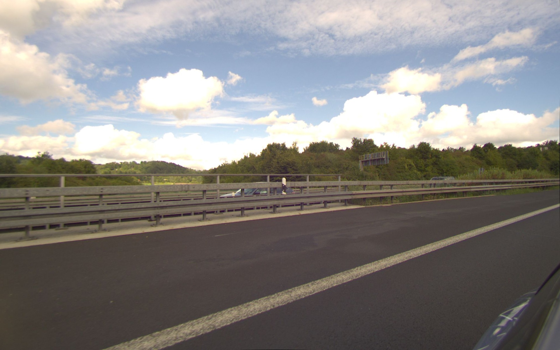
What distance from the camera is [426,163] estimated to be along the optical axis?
261 ft

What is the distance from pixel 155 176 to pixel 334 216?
5792mm

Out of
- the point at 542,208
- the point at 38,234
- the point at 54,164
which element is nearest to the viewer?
the point at 38,234

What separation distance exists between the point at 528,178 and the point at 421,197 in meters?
18.4

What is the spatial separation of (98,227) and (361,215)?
781cm

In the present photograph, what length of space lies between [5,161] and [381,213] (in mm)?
79496

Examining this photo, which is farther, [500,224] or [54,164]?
[54,164]

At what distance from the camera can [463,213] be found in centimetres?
1057

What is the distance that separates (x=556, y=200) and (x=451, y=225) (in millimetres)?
13062

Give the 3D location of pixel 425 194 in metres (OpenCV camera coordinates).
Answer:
(8.58, 1.30, 16.67)

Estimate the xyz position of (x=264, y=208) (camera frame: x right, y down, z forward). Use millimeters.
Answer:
(-436, 1356, 10970)

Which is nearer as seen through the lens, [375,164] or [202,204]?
[202,204]

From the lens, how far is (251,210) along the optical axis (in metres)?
10.5

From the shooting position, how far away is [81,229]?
7.08 m

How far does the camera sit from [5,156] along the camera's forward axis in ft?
204

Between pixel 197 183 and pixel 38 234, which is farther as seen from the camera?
pixel 197 183

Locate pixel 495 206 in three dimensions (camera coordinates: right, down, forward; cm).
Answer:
(972, 148, 1281)

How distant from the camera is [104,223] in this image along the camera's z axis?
6979 millimetres

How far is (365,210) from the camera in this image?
37.2ft

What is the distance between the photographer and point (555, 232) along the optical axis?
720 centimetres

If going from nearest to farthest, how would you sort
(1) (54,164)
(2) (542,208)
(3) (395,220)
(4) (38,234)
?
(4) (38,234) → (3) (395,220) → (2) (542,208) → (1) (54,164)

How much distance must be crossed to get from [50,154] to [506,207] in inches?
3676

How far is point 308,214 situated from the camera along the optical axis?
989cm
